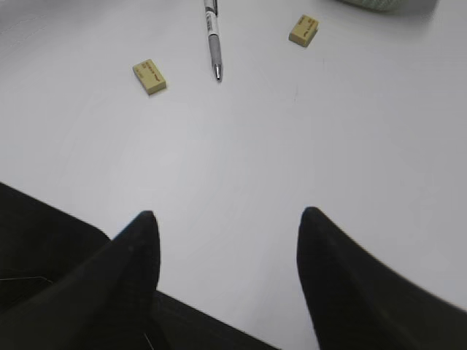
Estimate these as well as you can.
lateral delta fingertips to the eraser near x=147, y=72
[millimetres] Maybe 80 millimetres left.
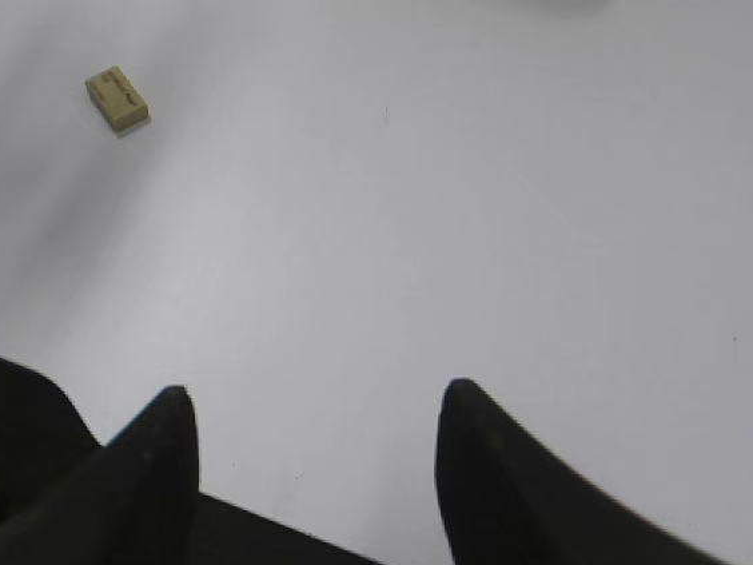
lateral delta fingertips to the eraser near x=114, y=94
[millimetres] Maybe 109 millimetres left.
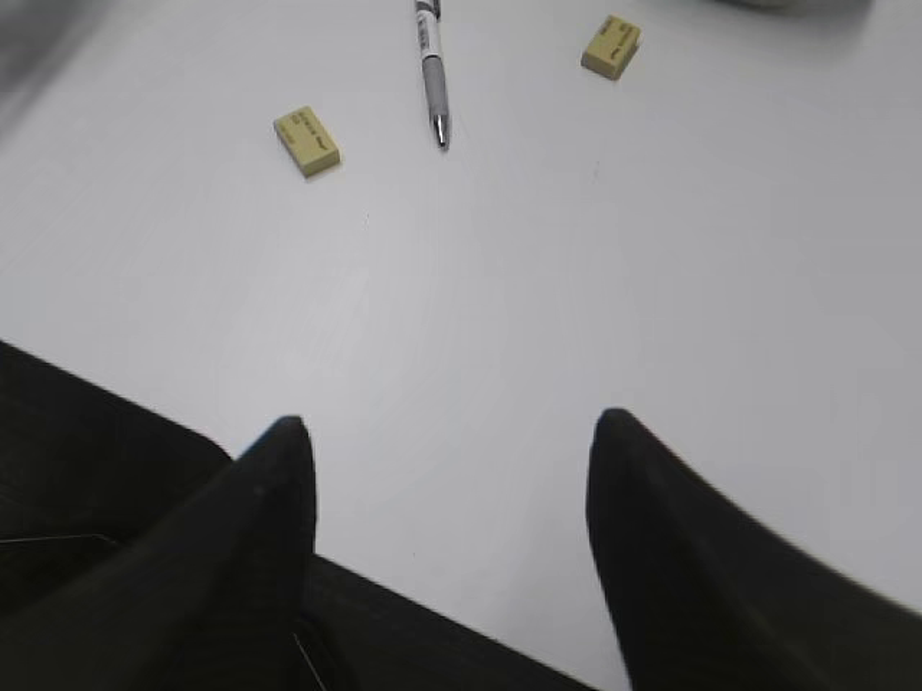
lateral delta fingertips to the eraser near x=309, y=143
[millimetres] Maybe 70 millimetres left.
